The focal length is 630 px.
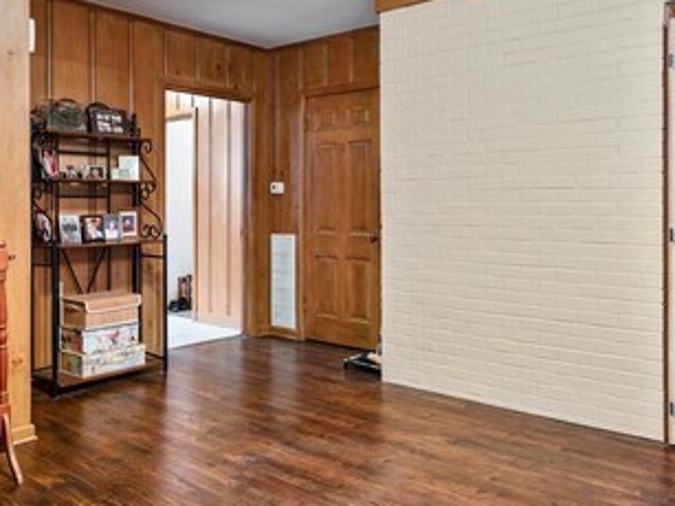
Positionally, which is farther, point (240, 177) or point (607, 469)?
point (240, 177)

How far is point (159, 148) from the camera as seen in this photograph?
5.24 m

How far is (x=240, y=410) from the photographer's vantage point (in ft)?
13.0

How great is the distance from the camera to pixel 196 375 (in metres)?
4.81

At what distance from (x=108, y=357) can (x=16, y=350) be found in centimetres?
117

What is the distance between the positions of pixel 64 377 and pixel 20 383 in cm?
105

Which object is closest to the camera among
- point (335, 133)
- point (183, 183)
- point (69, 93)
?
point (69, 93)

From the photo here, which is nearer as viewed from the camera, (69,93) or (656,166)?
(656,166)

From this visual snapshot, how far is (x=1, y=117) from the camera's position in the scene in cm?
329

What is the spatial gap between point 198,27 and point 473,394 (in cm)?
369

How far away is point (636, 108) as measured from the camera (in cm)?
318

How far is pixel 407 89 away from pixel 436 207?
838 millimetres

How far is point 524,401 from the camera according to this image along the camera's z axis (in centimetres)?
374

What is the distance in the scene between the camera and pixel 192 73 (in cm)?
543

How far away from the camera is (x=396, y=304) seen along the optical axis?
441 cm

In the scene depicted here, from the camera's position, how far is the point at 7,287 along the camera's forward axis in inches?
133

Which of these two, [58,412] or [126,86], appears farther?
[126,86]

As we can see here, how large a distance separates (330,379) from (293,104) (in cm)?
262

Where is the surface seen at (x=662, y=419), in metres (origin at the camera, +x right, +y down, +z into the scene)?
(1.69, 0.85, 3.21)

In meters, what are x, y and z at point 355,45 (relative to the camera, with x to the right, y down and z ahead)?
(0.16, -1.80, 5.34)

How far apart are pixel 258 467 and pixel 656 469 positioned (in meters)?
1.87

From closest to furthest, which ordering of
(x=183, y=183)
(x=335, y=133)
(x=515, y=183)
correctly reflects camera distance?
(x=515, y=183) → (x=335, y=133) → (x=183, y=183)

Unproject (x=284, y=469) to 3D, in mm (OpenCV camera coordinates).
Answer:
(-231, 1000, 3071)
